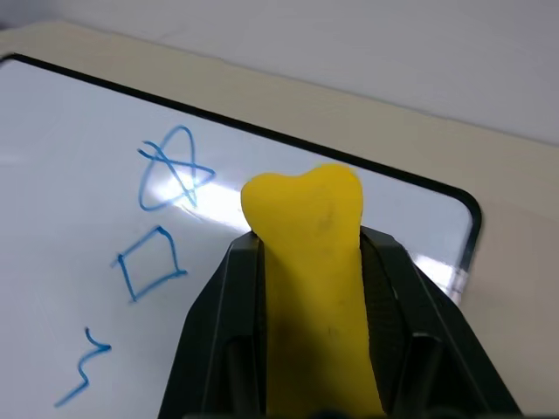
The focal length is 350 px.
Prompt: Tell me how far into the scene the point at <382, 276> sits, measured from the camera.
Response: about 0.08 m

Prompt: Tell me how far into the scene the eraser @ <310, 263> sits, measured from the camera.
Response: about 0.09 m

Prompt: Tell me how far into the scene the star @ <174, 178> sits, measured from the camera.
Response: about 0.18 m

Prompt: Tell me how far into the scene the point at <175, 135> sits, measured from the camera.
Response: about 0.19 m

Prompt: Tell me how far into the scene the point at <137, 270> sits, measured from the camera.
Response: about 0.17 m

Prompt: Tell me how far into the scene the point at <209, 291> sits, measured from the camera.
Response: about 0.07 m

